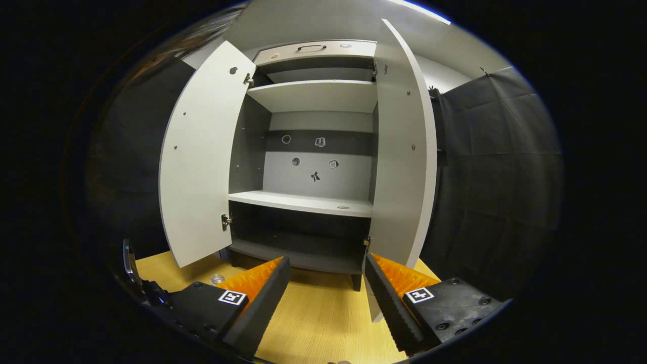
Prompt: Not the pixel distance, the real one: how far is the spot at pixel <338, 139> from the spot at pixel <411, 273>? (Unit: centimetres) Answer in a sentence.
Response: The actual distance between the spot at pixel <338, 139> and the spot at pixel <411, 273> is close to 65.0 cm.

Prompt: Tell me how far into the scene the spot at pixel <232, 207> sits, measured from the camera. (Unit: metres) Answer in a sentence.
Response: The spot at pixel <232, 207> has a depth from the camera of 0.547 m.

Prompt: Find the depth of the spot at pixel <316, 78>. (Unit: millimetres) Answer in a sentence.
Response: The camera sees the spot at pixel <316, 78> at a depth of 606 mm.

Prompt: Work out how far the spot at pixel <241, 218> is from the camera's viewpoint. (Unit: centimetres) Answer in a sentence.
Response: Measured from the camera, the spot at pixel <241, 218> is 61.1 cm away.

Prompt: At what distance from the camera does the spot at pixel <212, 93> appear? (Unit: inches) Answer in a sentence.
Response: Seen from the camera, the spot at pixel <212, 93> lies at a depth of 12.2 in.

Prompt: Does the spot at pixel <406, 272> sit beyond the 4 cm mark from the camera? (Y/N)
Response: Y.

